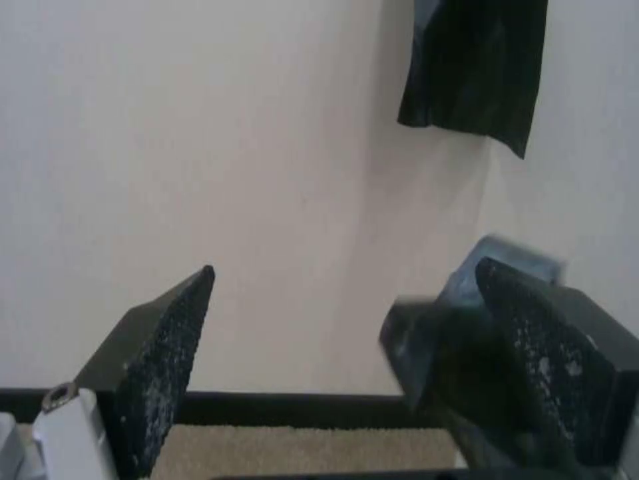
Q: How far off is the spot at <295, 137> from whoever took this picture?
A: 40.7 centimeters.
Q: How far off is the spot at <65, 176> from whoever took this picture?
A: 42.1 centimeters.
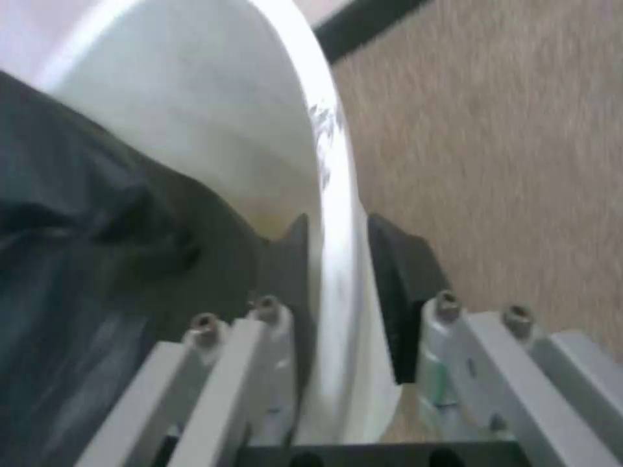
Q: How far off is the spot at <368, 188> from whoever took this picture?
A: 35.8 centimeters.
Q: How far off is the spot at <105, 83> from whoever took this picture?
A: 17.6 centimeters.
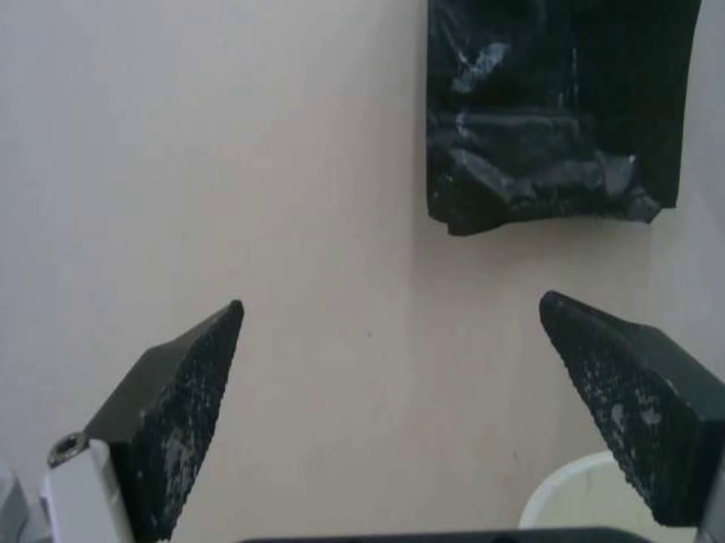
Q: How far off is the trash bin near <581, 482> from whoever took this picture?
A: 32.4 centimeters.
Q: How far off is the spot at <365, 161> from whoever took this picture?
A: 44.9 centimeters.
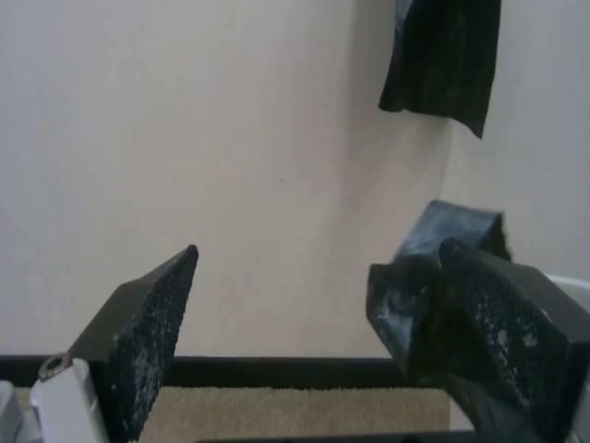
Q: How far off is the spot at <252, 382> from whoever took this picture?
A: 61.8 centimeters.
Q: How far off is the spot at <59, 164> from whoever took this picture?
A: 46.7 centimeters.
